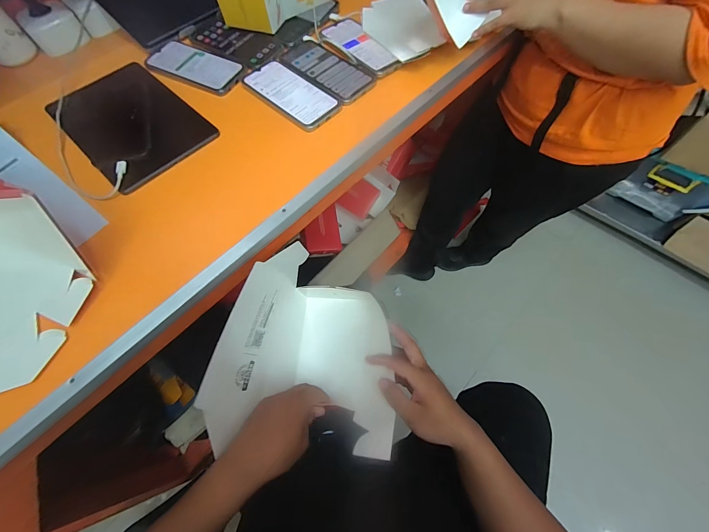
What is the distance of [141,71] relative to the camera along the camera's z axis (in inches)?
20.61

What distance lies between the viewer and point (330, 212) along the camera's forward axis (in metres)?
0.96

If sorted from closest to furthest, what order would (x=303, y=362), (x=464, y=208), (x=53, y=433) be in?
(x=53, y=433)
(x=303, y=362)
(x=464, y=208)

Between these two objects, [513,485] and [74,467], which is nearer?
[513,485]

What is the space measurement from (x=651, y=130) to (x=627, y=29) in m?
0.23

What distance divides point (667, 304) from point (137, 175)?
6.929 ft

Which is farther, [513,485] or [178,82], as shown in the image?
[178,82]

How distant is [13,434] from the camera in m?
0.29

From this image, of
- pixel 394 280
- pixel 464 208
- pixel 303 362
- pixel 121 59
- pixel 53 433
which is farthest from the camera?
pixel 394 280

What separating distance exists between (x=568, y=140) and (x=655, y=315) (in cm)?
152.1

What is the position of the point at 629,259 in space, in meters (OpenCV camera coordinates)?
(1.325, -0.030, 1.434)

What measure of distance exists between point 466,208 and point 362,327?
2.728 feet

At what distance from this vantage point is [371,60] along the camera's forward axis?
0.52 metres

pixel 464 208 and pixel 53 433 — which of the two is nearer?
pixel 53 433

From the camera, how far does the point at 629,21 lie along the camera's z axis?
423 mm

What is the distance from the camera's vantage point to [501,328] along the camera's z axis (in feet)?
4.49

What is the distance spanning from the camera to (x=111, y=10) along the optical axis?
22.54 inches

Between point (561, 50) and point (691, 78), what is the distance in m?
0.18

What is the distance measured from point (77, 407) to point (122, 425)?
0.52 metres

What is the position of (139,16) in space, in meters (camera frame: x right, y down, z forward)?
(-0.444, -0.514, 0.614)

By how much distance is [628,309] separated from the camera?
5.123 ft

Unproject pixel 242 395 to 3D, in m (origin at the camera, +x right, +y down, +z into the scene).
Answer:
(-0.143, 0.167, 0.382)

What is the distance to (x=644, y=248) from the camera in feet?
4.50
